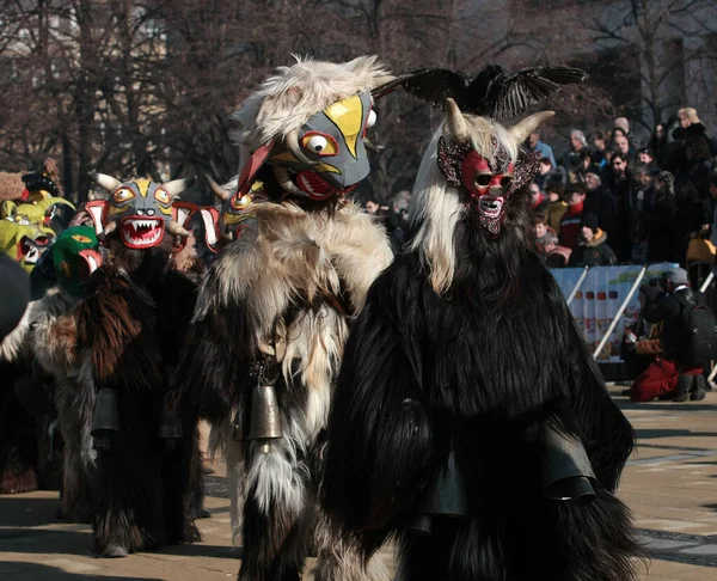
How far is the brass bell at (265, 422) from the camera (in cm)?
612.9
